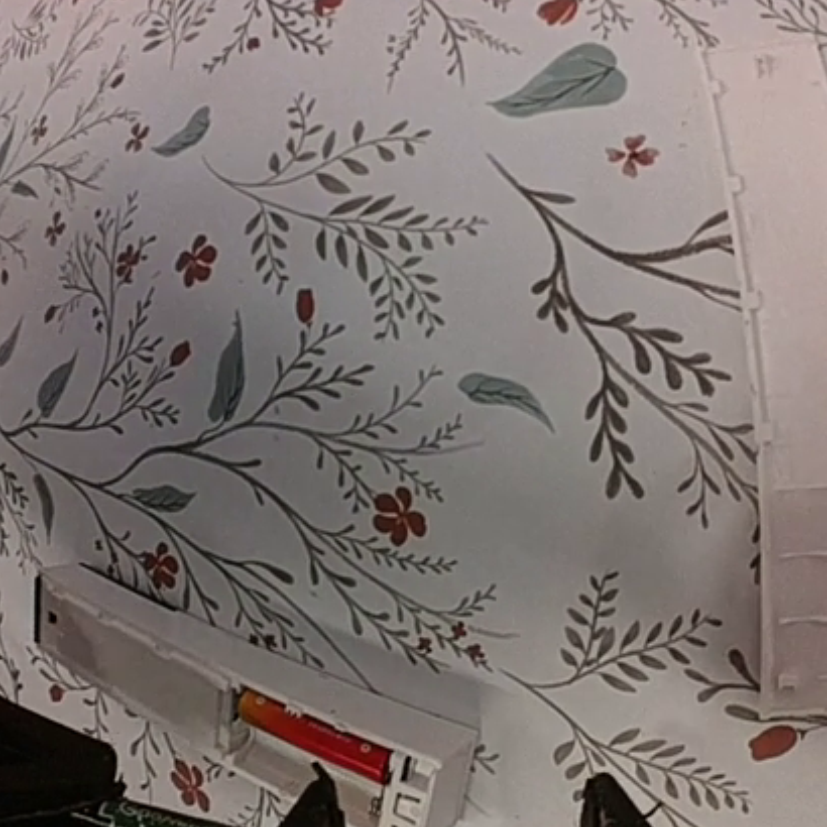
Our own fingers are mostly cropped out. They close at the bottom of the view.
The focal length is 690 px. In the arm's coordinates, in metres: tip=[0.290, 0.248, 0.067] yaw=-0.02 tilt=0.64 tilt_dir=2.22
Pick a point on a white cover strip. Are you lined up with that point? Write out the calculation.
White cover strip: pixel (821, 412)
Where the gripper would land if lowered straight down: (569, 693)
Gap right in the picture ≈ 0.056 m
Gap up in the picture ≈ 0.060 m
Picture right, in the arm's axes = (cos(yaw), sin(yaw)) = (cos(-0.02), sin(-0.02)) = (1.000, -0.020)
Picture up, in the arm's axes = (-sin(yaw), cos(yaw)) = (0.020, 1.000)
Move = gap right · picture right + gap up · picture up = 0.056 · (1.000, -0.020) + 0.060 · (0.020, 1.000) = (0.057, 0.059) m
New position = tip + move = (0.290, 0.248) + (0.057, 0.059) = (0.347, 0.307) m
Distance to move = √(0.057² + 0.059²) = 0.082 m
Lined up (within 0.02 m)? 0.082 ≥ 0.02, so no
